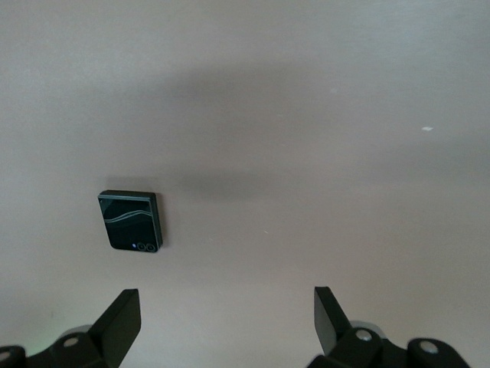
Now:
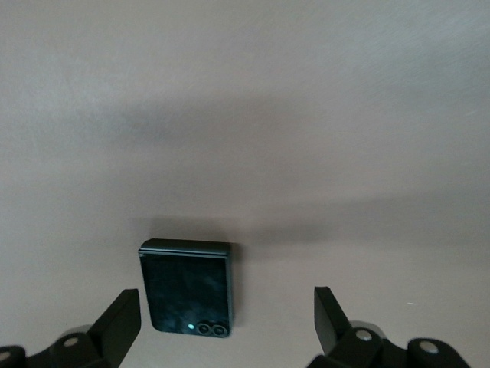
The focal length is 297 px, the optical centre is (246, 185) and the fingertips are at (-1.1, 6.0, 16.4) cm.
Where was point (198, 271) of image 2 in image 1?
[134, 209]
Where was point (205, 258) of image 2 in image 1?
[139, 201]
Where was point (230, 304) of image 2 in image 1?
[155, 230]
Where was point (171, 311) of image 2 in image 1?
[121, 235]
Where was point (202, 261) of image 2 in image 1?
[137, 203]
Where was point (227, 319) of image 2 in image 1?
[154, 240]
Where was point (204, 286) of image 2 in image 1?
[139, 219]
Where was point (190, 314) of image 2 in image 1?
[132, 237]
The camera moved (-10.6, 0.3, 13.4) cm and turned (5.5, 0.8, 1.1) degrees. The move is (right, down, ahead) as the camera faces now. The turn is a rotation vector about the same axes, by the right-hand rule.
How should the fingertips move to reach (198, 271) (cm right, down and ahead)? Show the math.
Same point in image 1: (134, 209)
Lens distortion: small
Without the rotation = (134, 209) rotated by (-5.5, -0.8, -1.1) degrees = (129, 240)
Disparity in x = 129 - 198 = -69 px
Pixels from centre = 129 - 246 = -117 px
Depth = (focal length · move right - pixels from centre · move ahead) / disparity = (297 · (-10.6) - (-117) · 13.4) / (-69) = (-3148.2 - (-1567.8)) / (-69) = -1580.4 / (-69) = 22.9 cm
Right of the camera = (x - centre x) · depth / focal length = (198 - 246) · 22.9 / 297 = -3.7 cm
Down from the camera = (y - centre y) · depth / focal length = (271 - 185) · 22.9 / 297 = 6.6 cm
Offset = (right, down, depth) - fingertips = (-3.7, 6.6, 22.9) - (-1.1, 6.0, 16.4) = (-2.6, 0.6, 6.5) cm
Between the fingers? no
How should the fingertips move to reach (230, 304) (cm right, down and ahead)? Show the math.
Same point in image 1: (155, 230)
Lens distortion: small
Without the rotation = (155, 230) rotated by (-5.5, -0.8, -1.1) degrees = (150, 262)
Disparity in x = 150 - 230 = -80 px
Pixels from centre = 150 - 246 = -96 px
Depth = (focal length · move right - pixels from centre · move ahead) / disparity = (297 · (-10.6) - (-96) · 13.4) / (-80) = (-3148.2 - (-1286.4)) / (-80) = -1861.8 / (-80) = 23.3 cm
Right of the camera = (x - centre x) · depth / focal length = (230 - 246) · 23.3 / 297 = -1.3 cm
Down from the camera = (y - centre y) · depth / focal length = (304 - 185) · 23.3 / 297 = 9.3 cm
Offset = (right, down, depth) - fingertips = (-1.3, 9.3, 23.3) - (-1.1, 6.0, 16.4) = (-0.2, 3.3, 6.9) cm
Between the fingers? no
